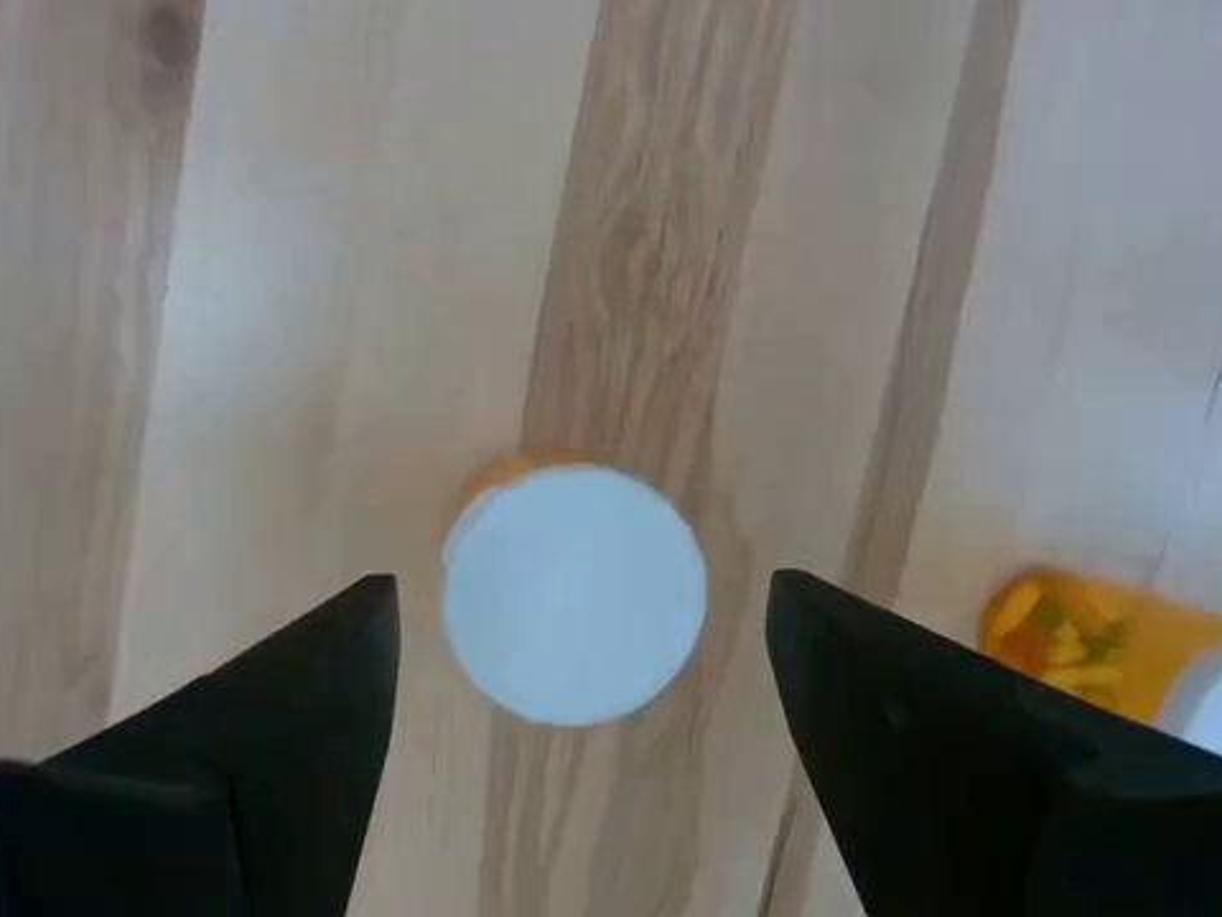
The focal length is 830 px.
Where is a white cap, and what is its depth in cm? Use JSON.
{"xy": [571, 548], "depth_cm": 14.0}
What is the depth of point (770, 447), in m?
0.21
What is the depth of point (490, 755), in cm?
21.5
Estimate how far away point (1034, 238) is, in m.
0.21
